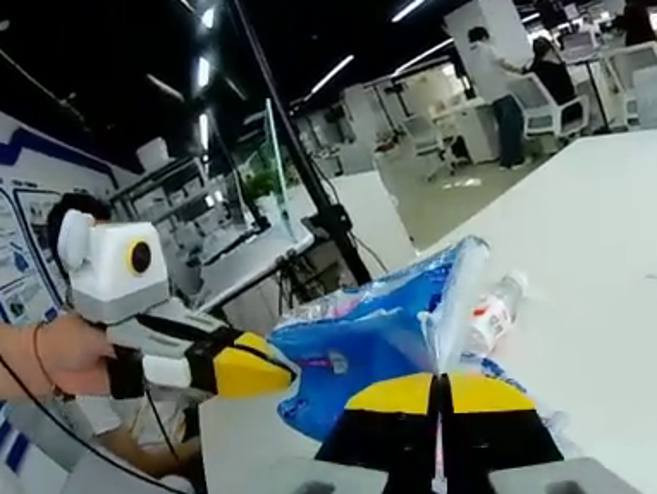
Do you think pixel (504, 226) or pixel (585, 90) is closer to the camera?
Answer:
pixel (504, 226)
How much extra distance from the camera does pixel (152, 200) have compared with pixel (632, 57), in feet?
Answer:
11.8 feet
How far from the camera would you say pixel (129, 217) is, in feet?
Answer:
15.8 feet
